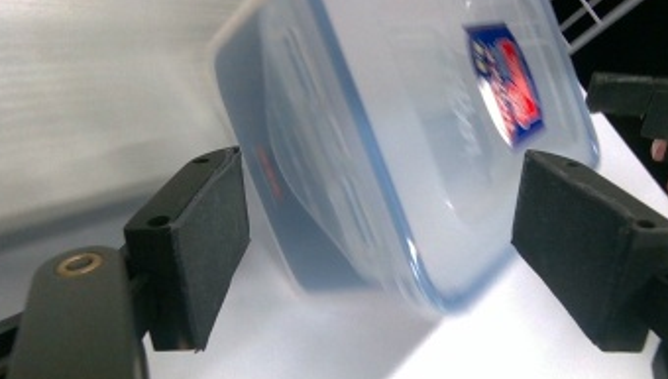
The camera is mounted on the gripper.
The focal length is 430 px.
shallower of point (42, 12) and point (456, 378) = point (42, 12)
range to point (283, 334) = 16 cm
measured depth of point (252, 328) = 15 cm
point (297, 330) range from camera = 16 cm
camera depth of point (639, 326) = 8 cm
point (111, 224) distance from viewpoint = 15 cm
